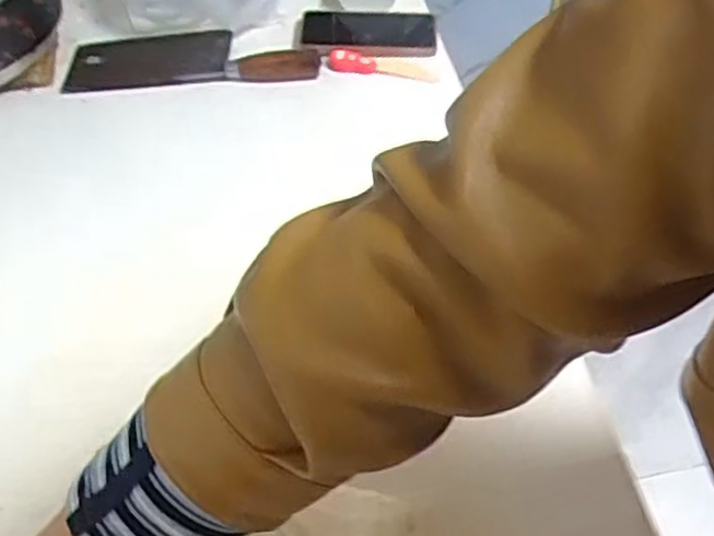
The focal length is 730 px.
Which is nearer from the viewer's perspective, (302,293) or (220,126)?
(302,293)

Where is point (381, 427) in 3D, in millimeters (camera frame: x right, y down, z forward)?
(9, 57, 261)

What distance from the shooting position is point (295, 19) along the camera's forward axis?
3.029ft

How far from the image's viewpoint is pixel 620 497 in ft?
1.601

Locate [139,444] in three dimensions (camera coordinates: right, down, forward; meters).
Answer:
(-0.086, 0.070, 0.290)

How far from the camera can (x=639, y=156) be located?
8.15 inches

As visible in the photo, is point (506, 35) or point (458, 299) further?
point (506, 35)

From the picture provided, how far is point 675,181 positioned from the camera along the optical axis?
0.207m

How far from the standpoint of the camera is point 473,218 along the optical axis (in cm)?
22.5

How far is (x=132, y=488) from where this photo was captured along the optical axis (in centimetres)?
28.4

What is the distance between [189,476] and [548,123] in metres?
0.182

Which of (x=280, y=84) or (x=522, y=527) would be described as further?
(x=280, y=84)

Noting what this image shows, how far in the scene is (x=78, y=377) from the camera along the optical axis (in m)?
0.583

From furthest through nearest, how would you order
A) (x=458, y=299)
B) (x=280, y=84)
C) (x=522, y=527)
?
1. (x=280, y=84)
2. (x=522, y=527)
3. (x=458, y=299)

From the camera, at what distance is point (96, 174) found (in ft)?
3.400

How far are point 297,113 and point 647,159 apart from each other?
0.756 metres

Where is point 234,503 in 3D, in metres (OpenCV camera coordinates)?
(-0.047, 0.090, 0.279)

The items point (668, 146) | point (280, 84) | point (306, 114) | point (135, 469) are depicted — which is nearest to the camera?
point (668, 146)

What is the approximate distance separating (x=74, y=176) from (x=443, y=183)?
2.970 ft

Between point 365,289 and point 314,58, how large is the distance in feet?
2.097

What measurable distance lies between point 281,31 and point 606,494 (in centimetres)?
67.8

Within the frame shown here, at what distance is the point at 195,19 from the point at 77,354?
1.404 ft

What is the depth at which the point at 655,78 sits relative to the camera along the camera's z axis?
20.4cm
